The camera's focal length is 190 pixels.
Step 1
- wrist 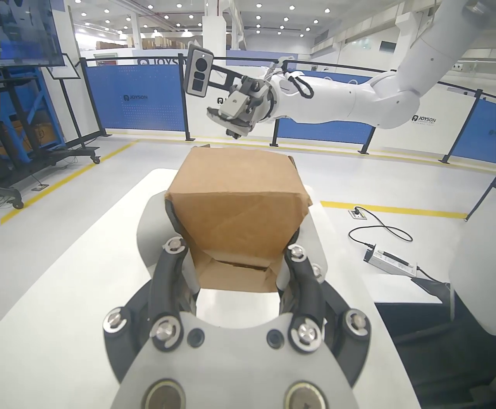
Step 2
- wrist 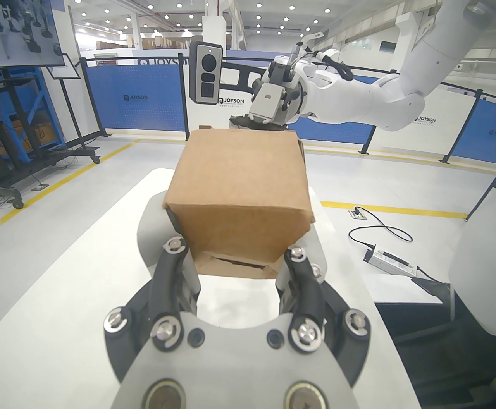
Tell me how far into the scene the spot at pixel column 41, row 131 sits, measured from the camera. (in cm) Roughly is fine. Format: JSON {"value_cm": 211}
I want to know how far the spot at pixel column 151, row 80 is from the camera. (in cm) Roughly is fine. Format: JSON {"value_cm": 259}
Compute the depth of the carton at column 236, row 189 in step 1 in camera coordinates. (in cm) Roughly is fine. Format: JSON {"value_cm": 9}
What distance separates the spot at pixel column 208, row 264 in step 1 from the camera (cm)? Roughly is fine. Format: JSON {"value_cm": 12}
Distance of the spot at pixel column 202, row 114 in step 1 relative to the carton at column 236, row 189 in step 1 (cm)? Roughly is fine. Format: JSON {"value_cm": 314}
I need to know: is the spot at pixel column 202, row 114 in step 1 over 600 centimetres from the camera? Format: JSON {"value": false}
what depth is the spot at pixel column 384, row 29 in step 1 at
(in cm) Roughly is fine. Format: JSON {"value_cm": 371}
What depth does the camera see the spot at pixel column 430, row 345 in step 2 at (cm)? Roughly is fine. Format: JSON {"value_cm": 48}
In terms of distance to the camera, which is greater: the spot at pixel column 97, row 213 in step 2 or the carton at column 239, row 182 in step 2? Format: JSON {"value": "spot at pixel column 97, row 213 in step 2"}
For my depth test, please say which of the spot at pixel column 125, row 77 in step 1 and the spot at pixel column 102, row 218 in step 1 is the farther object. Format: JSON {"value": "spot at pixel column 125, row 77 in step 1"}
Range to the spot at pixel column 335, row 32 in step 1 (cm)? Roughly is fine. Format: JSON {"value_cm": 464}
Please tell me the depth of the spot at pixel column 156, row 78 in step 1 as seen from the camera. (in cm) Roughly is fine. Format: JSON {"value_cm": 257}
